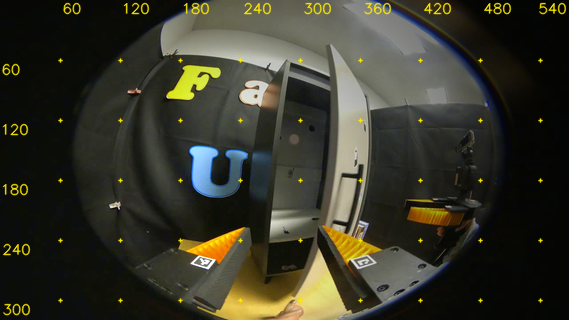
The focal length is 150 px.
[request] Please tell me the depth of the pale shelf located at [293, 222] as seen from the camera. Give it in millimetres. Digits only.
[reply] 507
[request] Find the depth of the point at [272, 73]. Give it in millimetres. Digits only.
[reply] 853
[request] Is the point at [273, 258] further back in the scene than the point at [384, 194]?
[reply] No
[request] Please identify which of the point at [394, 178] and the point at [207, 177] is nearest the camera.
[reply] point at [207, 177]
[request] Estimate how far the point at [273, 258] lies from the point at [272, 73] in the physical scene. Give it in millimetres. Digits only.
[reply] 1266
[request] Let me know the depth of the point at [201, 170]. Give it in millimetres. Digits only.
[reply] 646
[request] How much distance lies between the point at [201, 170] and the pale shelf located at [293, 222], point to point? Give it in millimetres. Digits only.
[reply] 530
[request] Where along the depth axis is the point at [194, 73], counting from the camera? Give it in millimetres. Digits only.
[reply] 582
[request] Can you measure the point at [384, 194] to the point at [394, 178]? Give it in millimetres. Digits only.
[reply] 190
